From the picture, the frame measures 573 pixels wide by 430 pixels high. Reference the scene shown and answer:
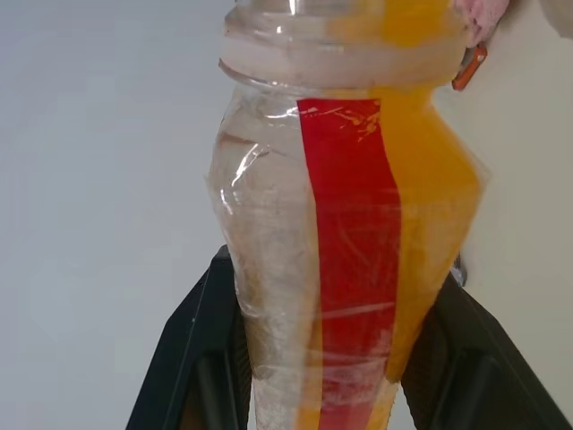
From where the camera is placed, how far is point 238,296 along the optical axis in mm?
67

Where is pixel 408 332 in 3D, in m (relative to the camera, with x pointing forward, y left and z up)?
(0.066, -0.022, -0.021)

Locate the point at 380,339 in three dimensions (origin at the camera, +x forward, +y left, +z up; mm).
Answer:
(65, -16, -22)

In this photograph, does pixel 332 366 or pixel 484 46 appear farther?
pixel 484 46

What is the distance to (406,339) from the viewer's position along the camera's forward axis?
0.219 ft

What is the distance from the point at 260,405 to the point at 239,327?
23 mm

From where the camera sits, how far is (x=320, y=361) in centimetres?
6.7

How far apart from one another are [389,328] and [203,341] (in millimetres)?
33

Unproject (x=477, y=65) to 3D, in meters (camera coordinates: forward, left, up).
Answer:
(0.471, -0.249, 0.202)

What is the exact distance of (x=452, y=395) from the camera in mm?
62

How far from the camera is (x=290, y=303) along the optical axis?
0.064m

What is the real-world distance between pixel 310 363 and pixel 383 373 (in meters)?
0.015

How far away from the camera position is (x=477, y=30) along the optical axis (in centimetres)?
42.9

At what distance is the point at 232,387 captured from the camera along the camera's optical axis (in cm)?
6.2

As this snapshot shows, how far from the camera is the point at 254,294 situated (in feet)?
0.213

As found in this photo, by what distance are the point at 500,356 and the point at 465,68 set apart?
0.531m

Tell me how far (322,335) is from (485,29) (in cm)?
48.2

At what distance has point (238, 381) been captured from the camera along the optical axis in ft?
0.210

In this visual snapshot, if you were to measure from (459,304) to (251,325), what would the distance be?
3.9 cm
